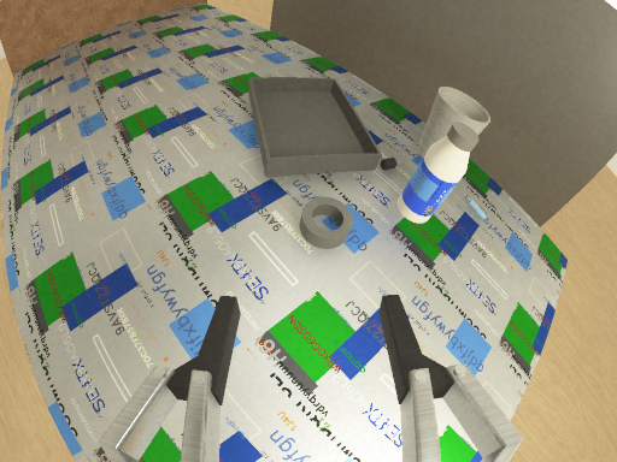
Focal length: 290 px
**How far is the tray at (309,128) from me, looking through this camera (inches)? Roughly is fine.**
15 inches

**Looking at this photo, what's the depth of the plug at (389,163) (inches)? Roughly is fine.**
14 inches

**The cup at (448,114) vs the bottle at (438,173): how much deeper into the scene is the first (inches)? Roughly is fine.**
2 inches

**point (582,171) further than 7.5 inches from cam**
Yes

**Say the depth of point (556,369). Answer in inches. Roughly is fine.**
34 inches

**Judge whether point (577,349) lies more than 30 inches away from the camera.**
Yes

